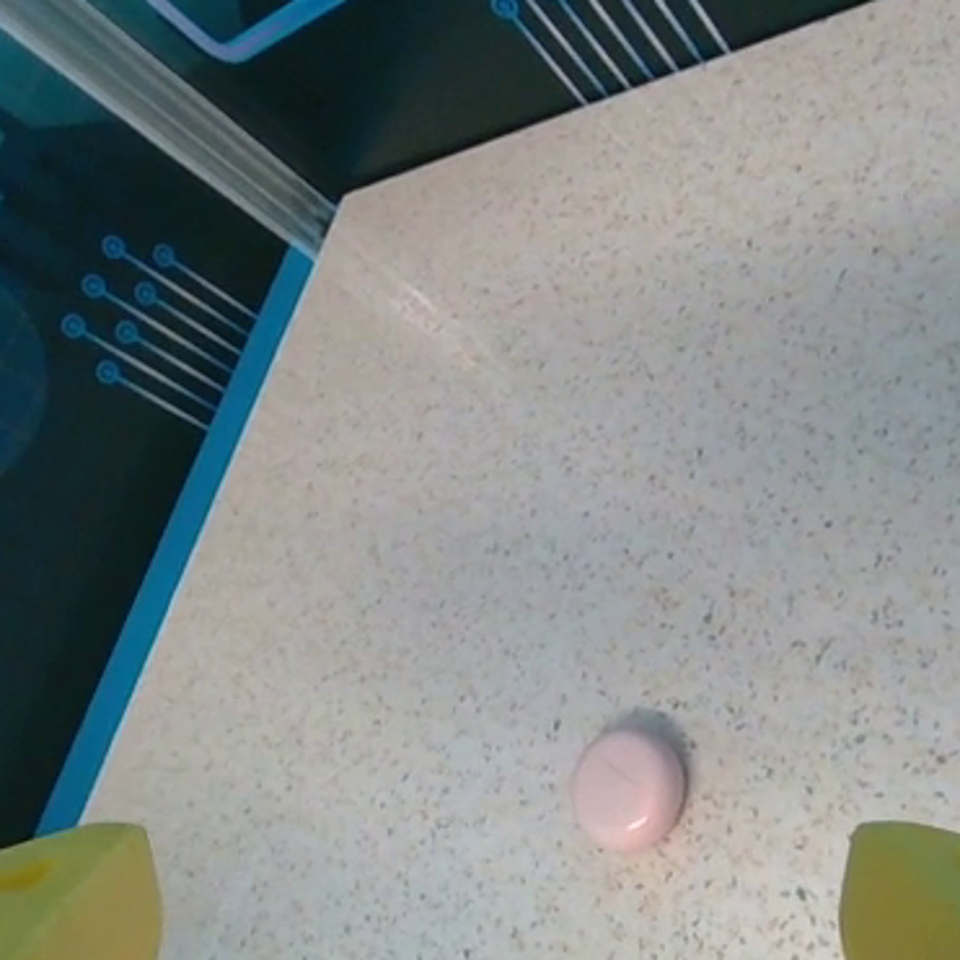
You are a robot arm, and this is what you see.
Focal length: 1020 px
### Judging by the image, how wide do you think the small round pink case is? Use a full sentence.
The physical width of the small round pink case comes out to 4.5 cm.

